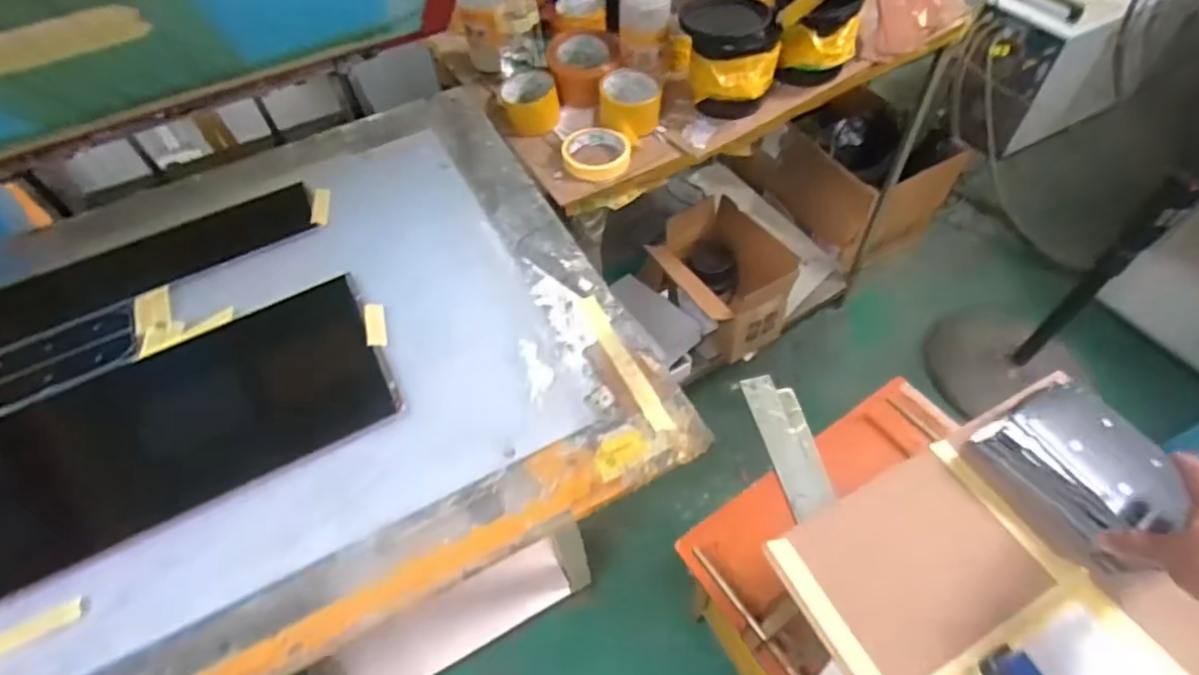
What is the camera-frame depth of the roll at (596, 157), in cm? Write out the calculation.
Opposite edges: (560, 152), (631, 152)
Physical size parallel to the image plane ≈ 10.1 cm
Size in pixels = 631 − 560 = 71 px
Focal length ≈ 600 px
Depth = focal length × physical size ÷ size in pixels = 600 × 10.1 ÷ 71 = 85.4 cm
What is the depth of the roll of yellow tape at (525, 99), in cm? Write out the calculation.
Opposite edges: (529, 69), (529, 137)
Physical size parallel to the image plane ≈ 10.3 cm
Size in pixels = 137 − 69 = 68 px
Depth = focal length × physical size ÷ size in pixels = 600 × 10.3 ÷ 68 = 90.9 cm
